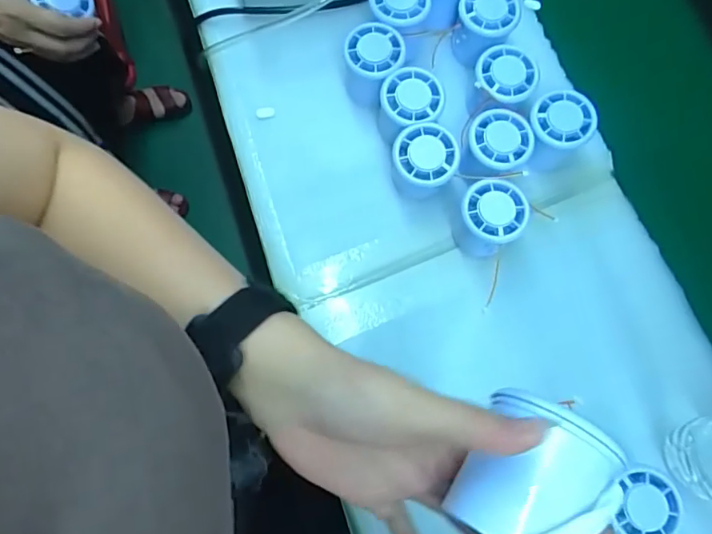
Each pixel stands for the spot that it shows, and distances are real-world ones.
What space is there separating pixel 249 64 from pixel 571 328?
389mm

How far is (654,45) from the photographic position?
1.71 meters

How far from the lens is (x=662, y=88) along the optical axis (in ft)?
5.80

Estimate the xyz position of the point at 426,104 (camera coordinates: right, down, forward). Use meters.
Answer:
(0.062, -0.143, 0.460)

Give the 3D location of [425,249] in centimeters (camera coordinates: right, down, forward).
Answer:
(6.4, -1.6, 48.6)

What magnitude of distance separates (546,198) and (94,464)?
0.45 meters

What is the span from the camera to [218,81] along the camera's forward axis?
1.716 ft

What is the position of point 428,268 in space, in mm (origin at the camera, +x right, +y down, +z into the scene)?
(66, 2, 479)

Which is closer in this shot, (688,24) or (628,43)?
(688,24)

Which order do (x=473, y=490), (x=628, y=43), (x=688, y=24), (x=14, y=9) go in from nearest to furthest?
(x=473, y=490) < (x=14, y=9) < (x=688, y=24) < (x=628, y=43)

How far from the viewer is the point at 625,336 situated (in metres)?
0.45

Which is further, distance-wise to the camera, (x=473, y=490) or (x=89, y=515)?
(x=473, y=490)

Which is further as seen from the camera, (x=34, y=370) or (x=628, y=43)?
(x=628, y=43)

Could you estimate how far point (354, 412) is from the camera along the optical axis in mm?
202

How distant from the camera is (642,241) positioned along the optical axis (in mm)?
475

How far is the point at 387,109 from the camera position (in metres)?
0.46

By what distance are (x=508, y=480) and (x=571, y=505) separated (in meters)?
0.02

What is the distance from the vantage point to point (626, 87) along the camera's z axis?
185.8 centimetres

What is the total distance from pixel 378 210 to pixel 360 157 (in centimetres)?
5.3

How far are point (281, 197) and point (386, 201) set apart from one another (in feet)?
0.32

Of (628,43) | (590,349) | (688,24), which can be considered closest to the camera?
(590,349)

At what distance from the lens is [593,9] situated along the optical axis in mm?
1713

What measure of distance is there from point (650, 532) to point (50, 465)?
0.40 m
